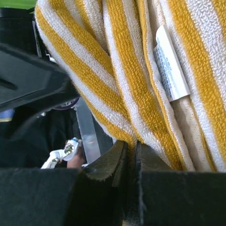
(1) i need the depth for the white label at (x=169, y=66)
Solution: roughly 104 mm
